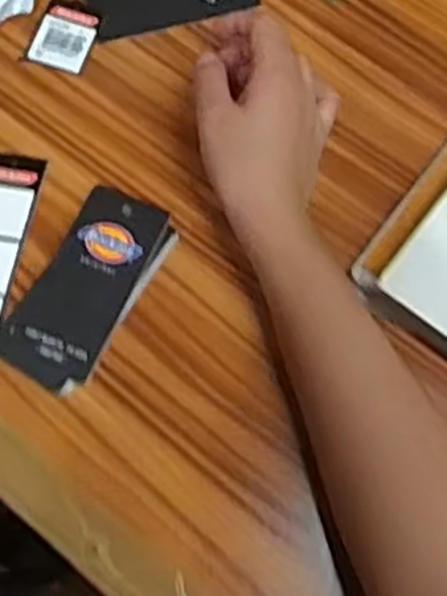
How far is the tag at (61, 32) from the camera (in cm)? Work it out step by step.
Edge pixels: (76, 1), (46, 67)
Physical span ≈ 4.6 cm
Span in pixels = √((76 − 46)² + (67 − 1)²) = 72 px
Focal length ≈ 840 px
Distance = focal length × physical span ÷ span in pixels = 840 × 4.6 ÷ 72 = 53.7 cm
